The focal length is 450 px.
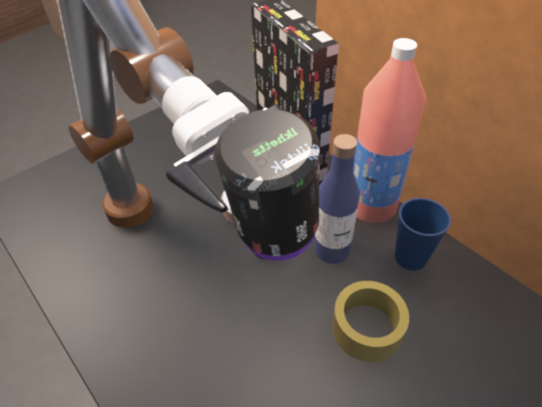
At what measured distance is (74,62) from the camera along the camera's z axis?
0.537m

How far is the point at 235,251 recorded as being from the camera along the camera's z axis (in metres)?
0.758

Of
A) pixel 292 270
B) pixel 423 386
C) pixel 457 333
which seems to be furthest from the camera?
pixel 292 270

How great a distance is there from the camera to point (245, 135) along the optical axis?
36.5 centimetres

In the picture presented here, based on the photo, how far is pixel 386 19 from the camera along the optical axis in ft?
3.521

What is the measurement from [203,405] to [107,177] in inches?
14.94

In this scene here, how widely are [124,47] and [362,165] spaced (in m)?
0.399

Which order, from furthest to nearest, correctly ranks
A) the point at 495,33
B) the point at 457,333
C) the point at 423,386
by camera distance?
the point at 495,33 > the point at 457,333 > the point at 423,386

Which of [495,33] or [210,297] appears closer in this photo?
[210,297]

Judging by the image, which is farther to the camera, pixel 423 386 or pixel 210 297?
pixel 210 297

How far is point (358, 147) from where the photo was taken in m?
0.711

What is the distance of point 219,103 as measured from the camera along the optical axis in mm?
450

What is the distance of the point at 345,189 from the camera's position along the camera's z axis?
623mm

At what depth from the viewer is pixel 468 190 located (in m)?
1.142

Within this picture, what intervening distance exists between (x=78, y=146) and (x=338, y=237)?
42.3 cm

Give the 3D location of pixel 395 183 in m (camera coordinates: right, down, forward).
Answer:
(0.202, -0.032, 0.729)

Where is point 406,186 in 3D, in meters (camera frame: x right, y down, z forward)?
(0.394, -0.048, 1.309)

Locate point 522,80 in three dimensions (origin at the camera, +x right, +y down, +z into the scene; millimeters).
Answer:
(500, -245, 899)

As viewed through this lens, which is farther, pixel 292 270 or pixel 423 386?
pixel 292 270

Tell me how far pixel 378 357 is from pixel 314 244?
0.682ft

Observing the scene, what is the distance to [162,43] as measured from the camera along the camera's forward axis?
1.653 ft

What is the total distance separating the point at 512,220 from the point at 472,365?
0.588 metres

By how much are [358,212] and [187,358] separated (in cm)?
37.3
